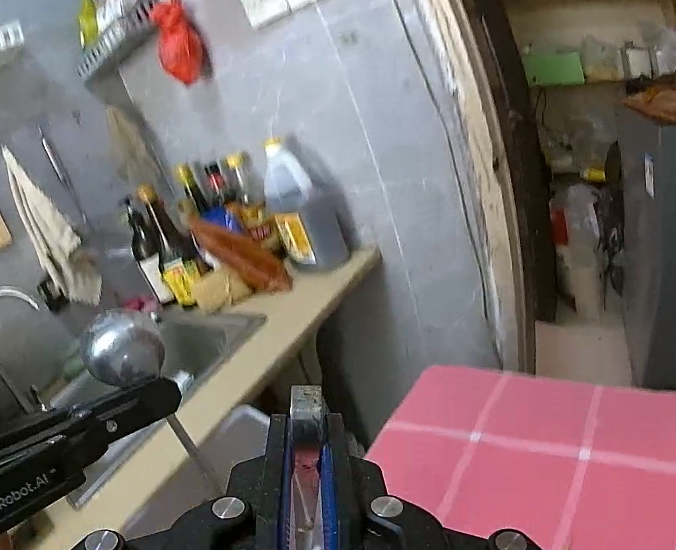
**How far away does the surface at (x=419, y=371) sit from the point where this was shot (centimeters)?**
The depth is 87.8 centimeters.

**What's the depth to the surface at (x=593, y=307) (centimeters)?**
Somewhere near 142.6 centimeters.

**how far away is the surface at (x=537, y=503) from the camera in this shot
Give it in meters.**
About 0.251 meters from the camera.

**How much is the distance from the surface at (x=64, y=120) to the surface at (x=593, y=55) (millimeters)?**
Approximately 1854 millimeters.

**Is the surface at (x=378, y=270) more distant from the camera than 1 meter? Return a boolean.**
False

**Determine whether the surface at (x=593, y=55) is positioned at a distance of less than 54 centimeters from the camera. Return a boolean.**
False

